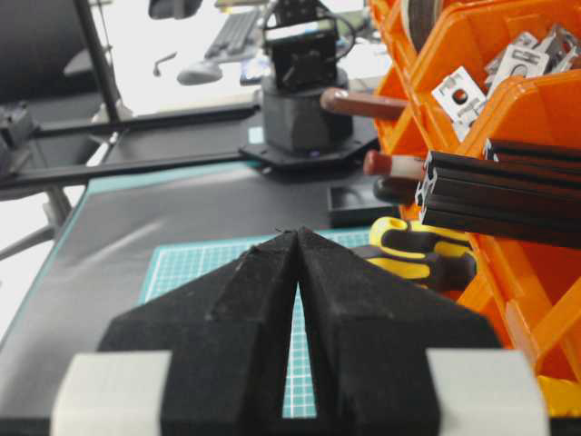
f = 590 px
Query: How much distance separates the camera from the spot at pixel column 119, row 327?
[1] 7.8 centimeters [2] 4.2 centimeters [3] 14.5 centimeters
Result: 1
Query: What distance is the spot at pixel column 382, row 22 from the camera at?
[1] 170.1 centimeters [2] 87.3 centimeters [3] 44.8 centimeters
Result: 3
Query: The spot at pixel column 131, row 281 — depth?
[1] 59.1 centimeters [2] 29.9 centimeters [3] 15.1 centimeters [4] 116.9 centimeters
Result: 1
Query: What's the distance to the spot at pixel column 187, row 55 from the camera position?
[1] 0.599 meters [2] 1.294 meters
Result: 2
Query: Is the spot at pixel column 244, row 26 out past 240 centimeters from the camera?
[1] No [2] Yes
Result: 1
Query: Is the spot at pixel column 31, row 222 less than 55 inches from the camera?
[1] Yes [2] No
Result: 2
